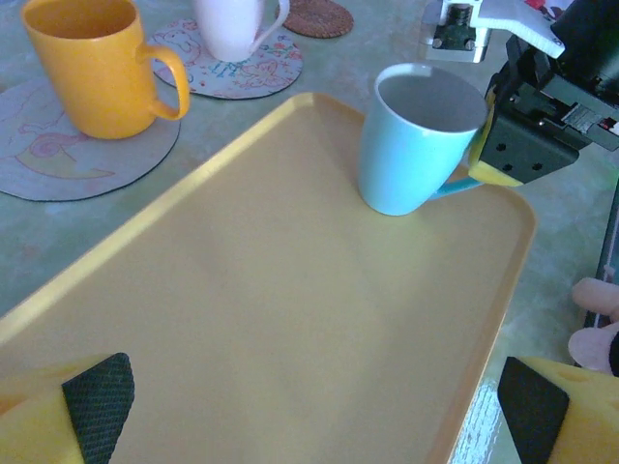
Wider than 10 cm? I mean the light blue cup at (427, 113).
No.
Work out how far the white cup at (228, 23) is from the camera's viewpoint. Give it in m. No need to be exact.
0.39 m.
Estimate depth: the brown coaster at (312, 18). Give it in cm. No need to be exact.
52 cm.
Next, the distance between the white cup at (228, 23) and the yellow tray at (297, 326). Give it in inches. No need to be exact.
13 in.
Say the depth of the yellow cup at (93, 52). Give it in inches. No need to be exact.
11 in.
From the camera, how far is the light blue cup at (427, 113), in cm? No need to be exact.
30 cm.
